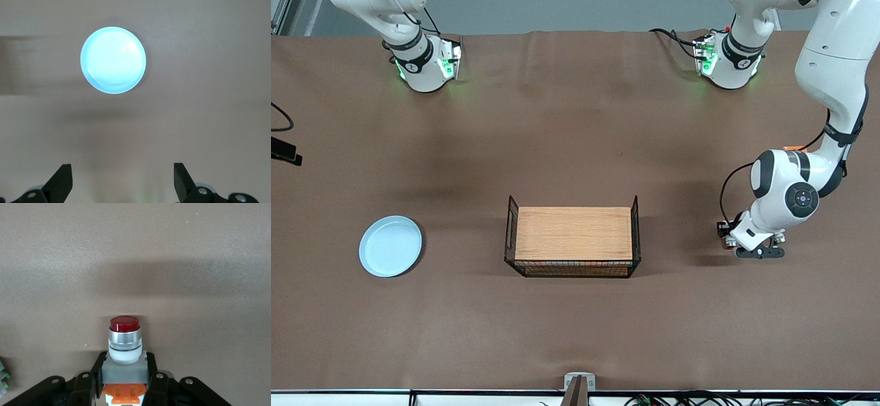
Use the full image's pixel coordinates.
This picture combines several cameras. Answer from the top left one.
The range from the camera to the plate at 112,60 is 19.8 inches.
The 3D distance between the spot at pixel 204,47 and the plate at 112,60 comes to 10.4 inches.
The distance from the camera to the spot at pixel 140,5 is 18.3 inches.
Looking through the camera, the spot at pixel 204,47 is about 19.3 inches away.
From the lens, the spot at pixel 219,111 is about 21.2 inches away.
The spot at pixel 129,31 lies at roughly 19.0 inches from the camera.
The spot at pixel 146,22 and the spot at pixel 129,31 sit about 2.1 inches from each other.
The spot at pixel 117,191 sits 24.5 inches from the camera.
